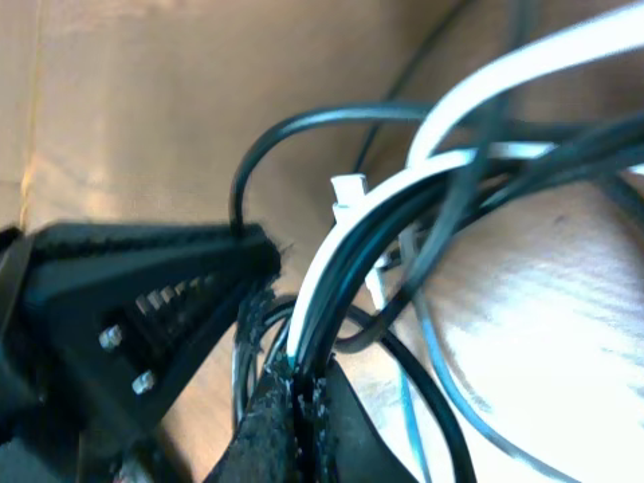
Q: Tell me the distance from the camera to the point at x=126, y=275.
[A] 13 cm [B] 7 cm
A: [A] 13 cm
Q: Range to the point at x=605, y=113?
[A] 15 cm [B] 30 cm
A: [A] 15 cm
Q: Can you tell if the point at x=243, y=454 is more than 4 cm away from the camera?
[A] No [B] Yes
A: [B] Yes
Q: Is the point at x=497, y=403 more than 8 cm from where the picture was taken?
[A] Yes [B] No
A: [A] Yes
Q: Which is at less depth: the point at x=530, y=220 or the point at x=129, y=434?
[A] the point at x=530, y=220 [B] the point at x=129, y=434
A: [B] the point at x=129, y=434
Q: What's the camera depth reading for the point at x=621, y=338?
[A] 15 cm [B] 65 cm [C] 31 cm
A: [A] 15 cm
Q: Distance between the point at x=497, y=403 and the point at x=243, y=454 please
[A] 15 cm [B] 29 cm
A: [A] 15 cm
